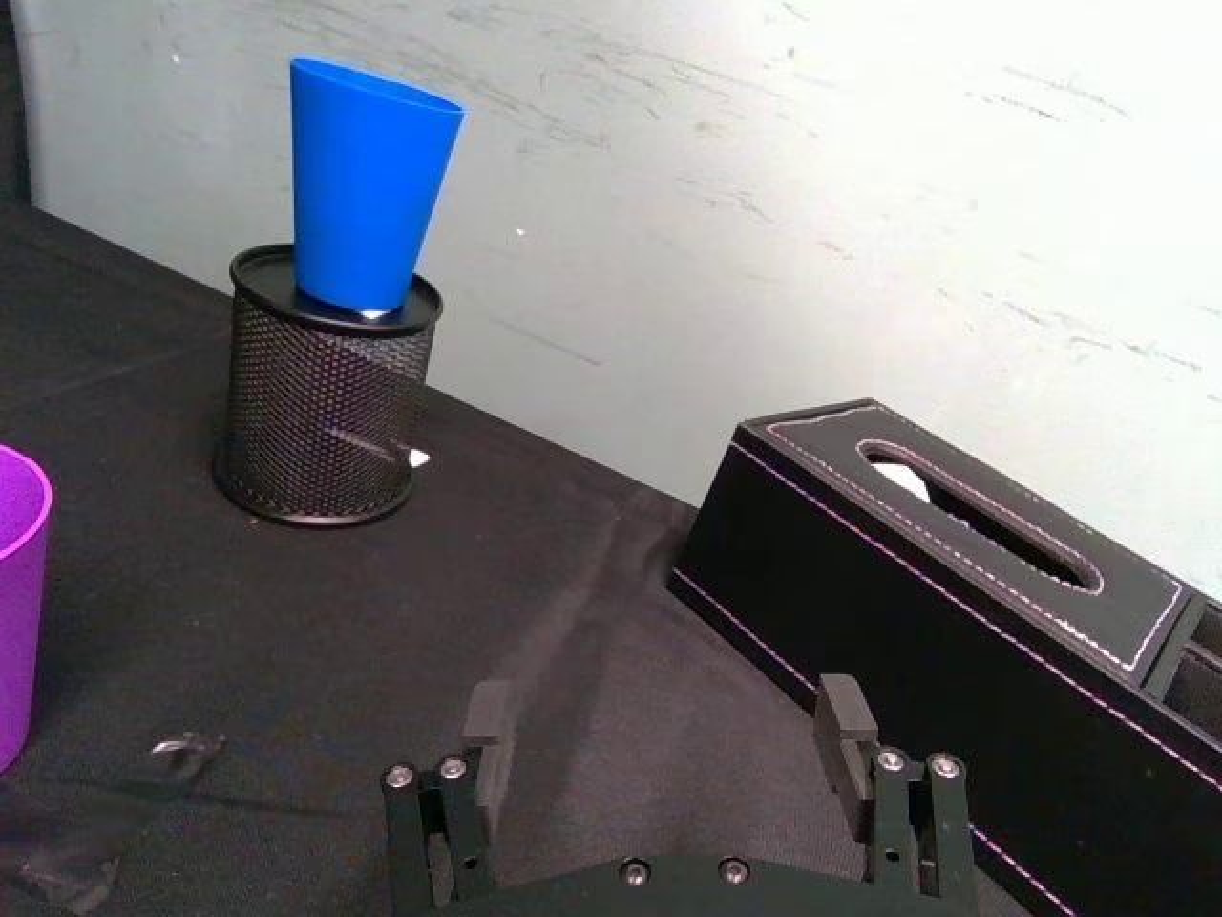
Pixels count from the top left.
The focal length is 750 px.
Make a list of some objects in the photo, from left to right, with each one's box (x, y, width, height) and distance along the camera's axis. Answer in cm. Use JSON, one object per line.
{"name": "black mesh pen holder", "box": [214, 245, 227, 282], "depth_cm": 29.3}
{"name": "blue cup", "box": [290, 59, 174, 252], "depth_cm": 26.0}
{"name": "black leather tissue box", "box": [670, 401, 552, 516], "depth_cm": 24.7}

